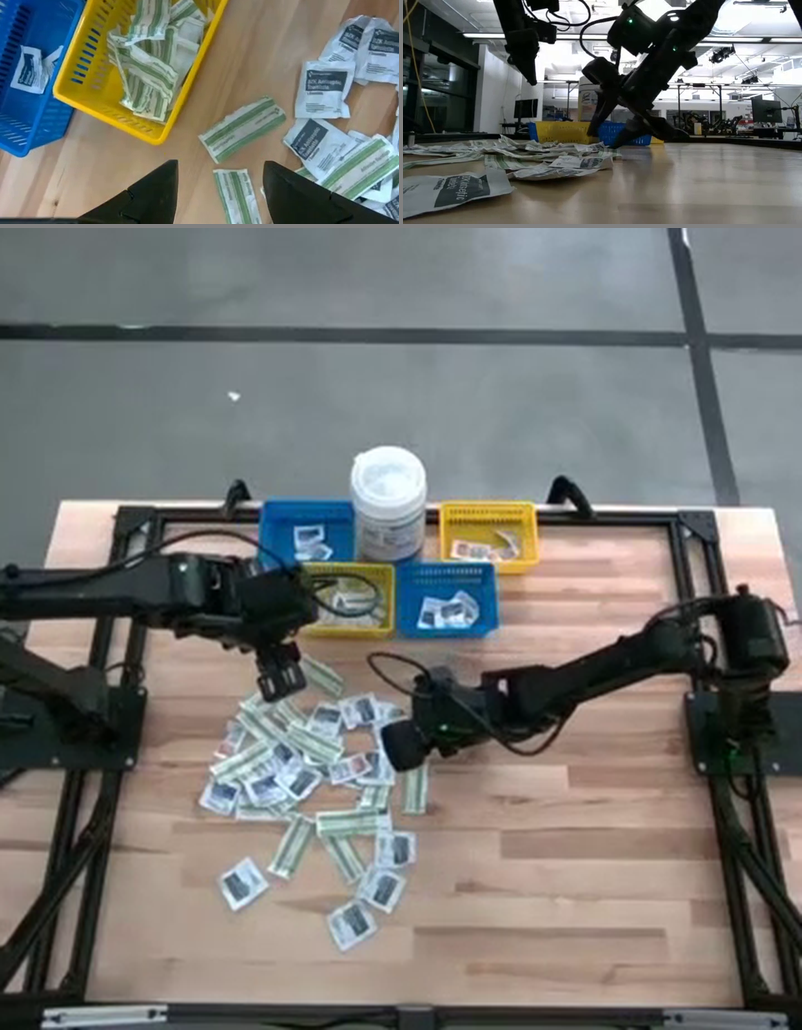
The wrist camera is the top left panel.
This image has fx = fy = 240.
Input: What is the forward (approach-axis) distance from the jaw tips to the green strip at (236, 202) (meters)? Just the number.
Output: 0.107
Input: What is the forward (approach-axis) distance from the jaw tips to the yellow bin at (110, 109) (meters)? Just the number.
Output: 0.124
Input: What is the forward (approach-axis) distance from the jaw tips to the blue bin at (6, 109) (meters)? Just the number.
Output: 0.173
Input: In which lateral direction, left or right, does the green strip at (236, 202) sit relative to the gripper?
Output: right
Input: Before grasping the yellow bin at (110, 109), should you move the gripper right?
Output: no
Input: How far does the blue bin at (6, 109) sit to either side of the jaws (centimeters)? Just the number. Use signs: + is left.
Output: 23.8
